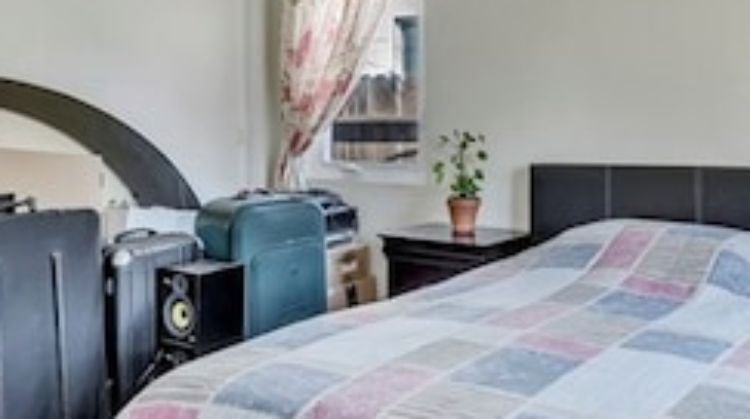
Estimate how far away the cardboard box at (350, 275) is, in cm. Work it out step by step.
Edge pixels: (355, 239), (355, 305)
Physical size ≈ 33.6 cm
Apparent size = 305 - 239 = 66 px
Focal length ≈ 830 px
Depth = focal length * physical size / apparent size = 830 * 33.6 / 66 = 422.5 cm
